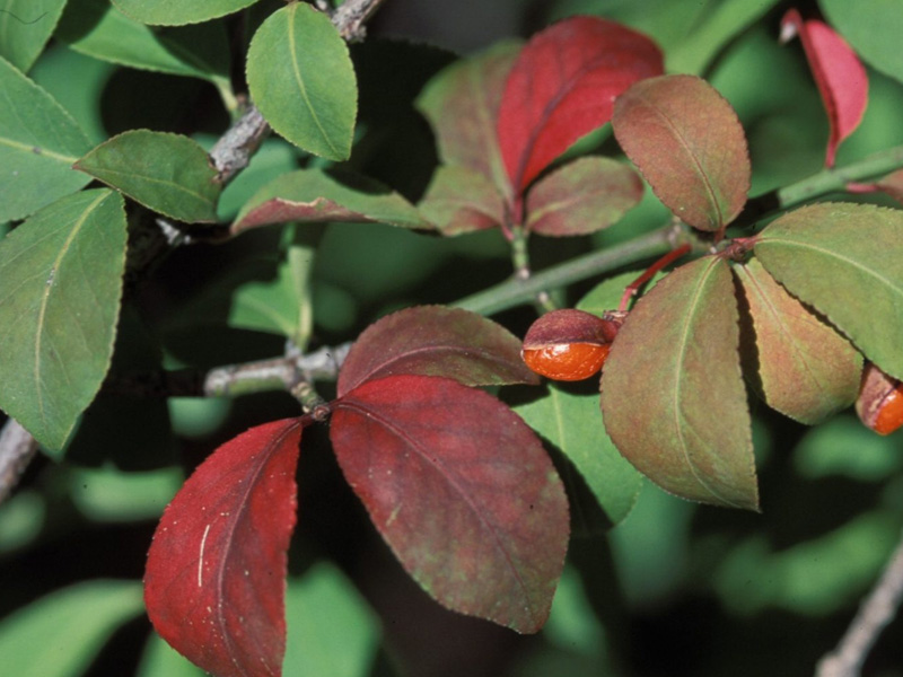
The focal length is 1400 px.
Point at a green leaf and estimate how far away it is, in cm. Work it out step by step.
Pixel: (683, 388)
Edges: (674, 271), (694, 499)
Apparent span = √((694 - 674)² + (499 - 271)²) = 229 px
Real span ≈ 2.2 cm
Depth = focal length · real span / apparent span = 1400 · 2.2 / 229 = 13.4 cm
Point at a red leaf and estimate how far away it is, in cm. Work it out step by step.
Pixel: (457, 493)
Edges: (365, 383), (548, 613)
Apparent span = √((548 - 365)² + (613 - 383)²) = 294 px
Real span ≈ 2.8 cm
Depth = focal length · real span / apparent span = 1400 · 2.8 / 294 = 13.3 cm
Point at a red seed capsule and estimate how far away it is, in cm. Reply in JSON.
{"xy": [568, 344], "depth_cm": 13.9}
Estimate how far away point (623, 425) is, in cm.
13.4
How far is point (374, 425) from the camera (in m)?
0.136
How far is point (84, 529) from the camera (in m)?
0.207
